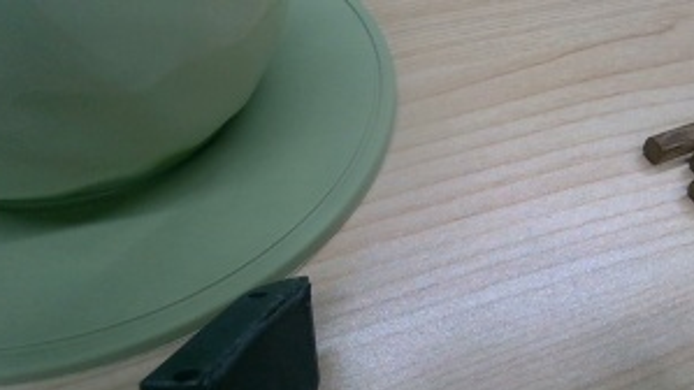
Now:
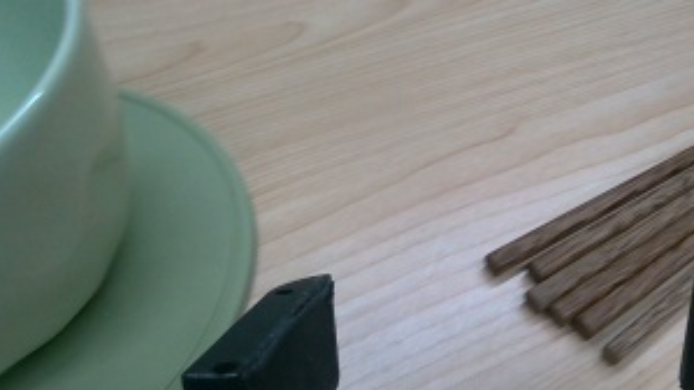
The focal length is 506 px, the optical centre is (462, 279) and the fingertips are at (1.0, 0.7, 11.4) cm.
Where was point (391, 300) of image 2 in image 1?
[537, 173]
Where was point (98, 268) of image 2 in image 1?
[243, 92]
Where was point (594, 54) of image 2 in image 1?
out of view
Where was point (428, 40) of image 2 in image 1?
out of view
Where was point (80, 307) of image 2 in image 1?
[222, 122]
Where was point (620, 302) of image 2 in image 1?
out of view
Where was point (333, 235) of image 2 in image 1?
[476, 104]
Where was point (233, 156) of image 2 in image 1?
[376, 20]
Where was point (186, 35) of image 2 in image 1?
out of view
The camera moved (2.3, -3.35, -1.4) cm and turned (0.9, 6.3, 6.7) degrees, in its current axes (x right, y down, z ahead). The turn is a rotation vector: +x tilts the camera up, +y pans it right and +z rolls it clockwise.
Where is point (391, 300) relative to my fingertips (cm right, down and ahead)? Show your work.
Match in image 1: (537, 173)
Lens distortion: small
Corrected for the turn = (537, 173) rotated by (-0.9, -6.3, -6.7) degrees = (469, 177)
Shift in y = 177 − 300 = -123 px
Pixels from centre = 177 − 279 = -102 px
Depth = (focal length × move down − pixels from centre × move ahead) / shift = (506 × (-3.35) − (-102) × (-1.4)) / (-123) = (-1695.1 − 142.8) / (-123) = -1837.9 / (-123) = 14.9 cm
Right of the camera = (x − centre x) × depth / focal length = (391 − 462) × 14.9 / 506 = -2.1 cm
Down from the camera = (y − centre y) × depth / focal length = (300 − 279) × 14.9 / 506 = 0.6 cm
Offset = (right, down, depth) − fingertips = (-2.1, 0.6, 14.9) − (1.0, 0.7, 11.4) = (-3.1, -0.1, 3.5) cm
Between the fingers? no
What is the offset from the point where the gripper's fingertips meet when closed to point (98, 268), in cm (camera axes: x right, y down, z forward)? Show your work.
Match in image 1: (243, 92)
Lens distortion: small
Corrected for the turn = (243, 92) rotated by (-0.9, -6.3, -6.7) degrees = (153, 122)
Shift in y = 122 − 268 = -146 px
Pixels from centre = 122 − 279 = -157 px
Depth = (focal length × move down − pixels from centre × move ahead) / shift = (506 × (-3.35) − (-157) × (-1.4)) / (-146) = (-1695.1 − 219.8) / (-146) = -1914.9 / (-146) = 13.1 cm
Right of the camera = (x − centre x) × depth / focal length = (98 − 462) × 13.1 / 506 = -9.4 cm
Down from the camera = (y − centre y) × depth / focal length = (268 − 279) × 13.1 / 506 = -0.3 cm
Offset = (right, down, depth) − fingertips = (-9.4, -0.3, 13.1) − (1.0, 0.7, 11.4) = (-10.4, -1.0, 1.7) cm
Between the fingers? no
